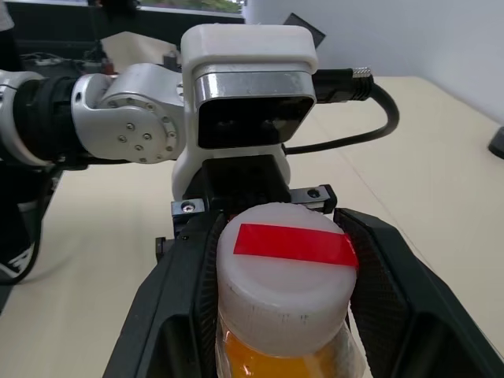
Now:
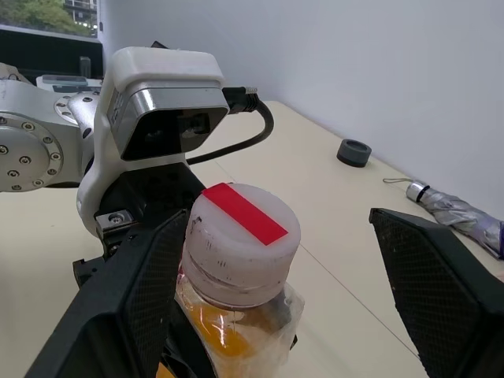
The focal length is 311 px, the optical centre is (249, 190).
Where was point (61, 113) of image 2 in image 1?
[179, 94]
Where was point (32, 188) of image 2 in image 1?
[155, 162]
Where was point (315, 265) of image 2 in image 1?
hidden
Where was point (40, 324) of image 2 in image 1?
hidden
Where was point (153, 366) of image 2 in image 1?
on the gripper
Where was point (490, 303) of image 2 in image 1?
on the gripper
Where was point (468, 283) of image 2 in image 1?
on the gripper
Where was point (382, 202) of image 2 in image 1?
out of view
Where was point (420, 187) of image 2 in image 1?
out of view
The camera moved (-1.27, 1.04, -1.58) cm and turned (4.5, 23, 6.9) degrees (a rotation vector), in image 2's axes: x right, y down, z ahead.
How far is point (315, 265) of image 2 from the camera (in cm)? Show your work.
Same point in image 1: hidden, so can't triangulate
Depth ≈ 36.2 cm
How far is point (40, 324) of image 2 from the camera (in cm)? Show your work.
Same point in image 1: hidden, so can't triangulate
Depth ≈ 23.8 cm
